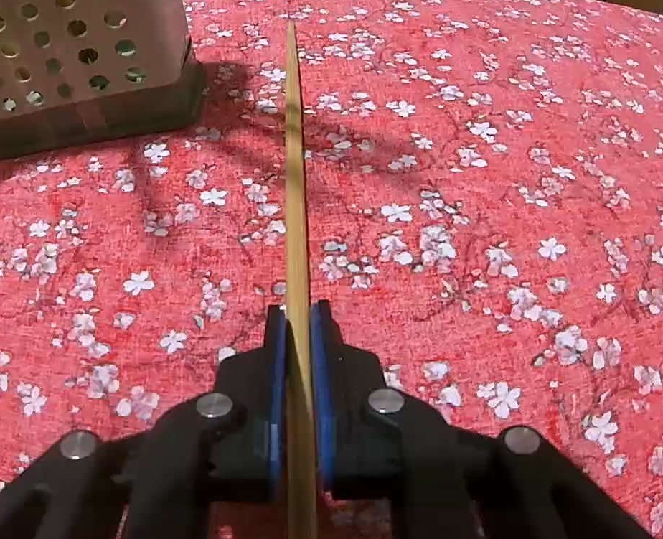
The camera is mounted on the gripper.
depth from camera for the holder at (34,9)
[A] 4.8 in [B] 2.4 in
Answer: A
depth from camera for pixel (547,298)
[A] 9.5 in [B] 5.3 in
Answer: B
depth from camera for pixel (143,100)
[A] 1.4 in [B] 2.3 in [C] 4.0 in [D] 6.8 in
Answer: D
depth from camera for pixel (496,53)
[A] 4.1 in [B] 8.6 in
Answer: B
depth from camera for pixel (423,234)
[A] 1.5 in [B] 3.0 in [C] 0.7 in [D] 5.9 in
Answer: D
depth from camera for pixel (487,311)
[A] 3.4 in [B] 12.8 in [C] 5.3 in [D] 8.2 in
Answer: C
